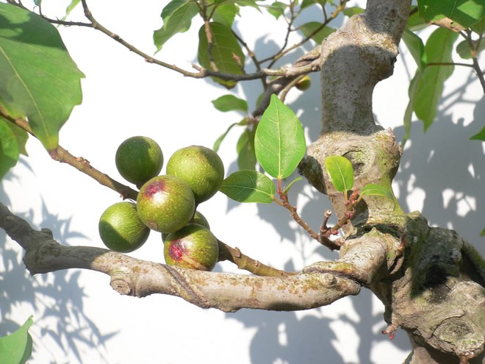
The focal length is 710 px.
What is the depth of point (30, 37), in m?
0.226
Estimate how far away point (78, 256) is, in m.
0.248
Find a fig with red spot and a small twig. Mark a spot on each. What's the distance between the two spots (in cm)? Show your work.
Fig with red spot: pixel (165, 204), depth ~ 25.6 cm
Small twig: pixel (248, 262), depth ~ 28.0 cm
Gap across the image ~ 3.8 cm
Depth gap = 28.0 - 25.6 = 2.4 cm
Straight-line distance = sqrt(gap across the image**2 + depth gap**2) = sqrt(3.8**2 + 2.4**2) = 4.5 cm
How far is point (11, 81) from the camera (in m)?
0.214
